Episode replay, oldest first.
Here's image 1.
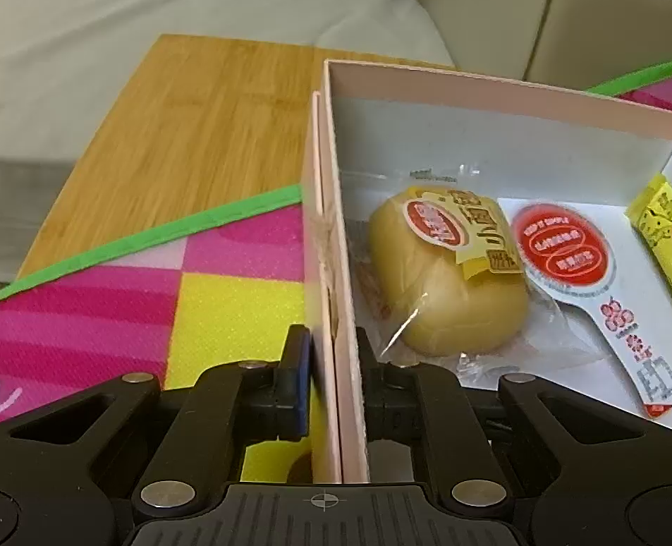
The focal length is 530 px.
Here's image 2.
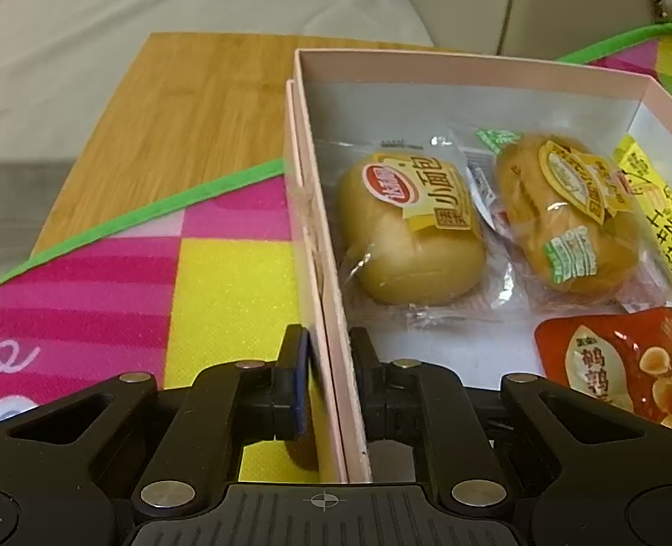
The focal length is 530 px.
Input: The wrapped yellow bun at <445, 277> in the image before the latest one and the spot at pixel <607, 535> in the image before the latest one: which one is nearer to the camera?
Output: The spot at pixel <607, 535> in the image before the latest one
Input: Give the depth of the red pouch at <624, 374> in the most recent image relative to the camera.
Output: 6.8 inches
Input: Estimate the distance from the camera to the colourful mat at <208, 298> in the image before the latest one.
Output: 7.5 inches
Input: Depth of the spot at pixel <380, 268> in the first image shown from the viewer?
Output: 7.2 inches
